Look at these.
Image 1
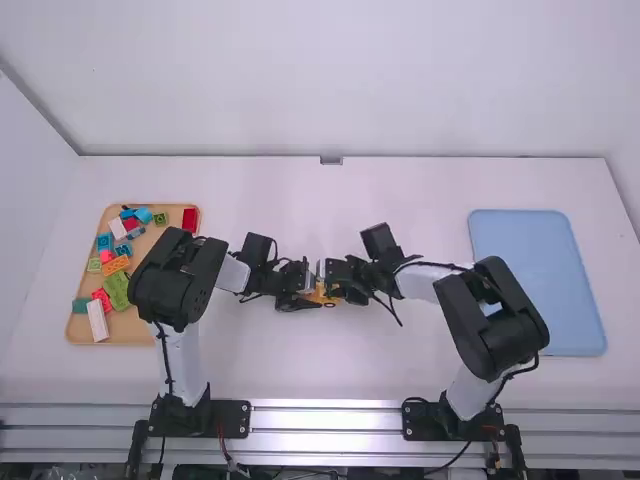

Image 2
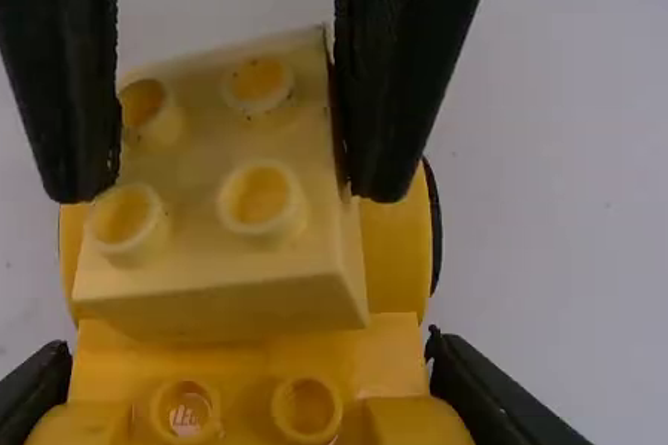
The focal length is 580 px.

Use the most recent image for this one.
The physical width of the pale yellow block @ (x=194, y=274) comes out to 3 cm.
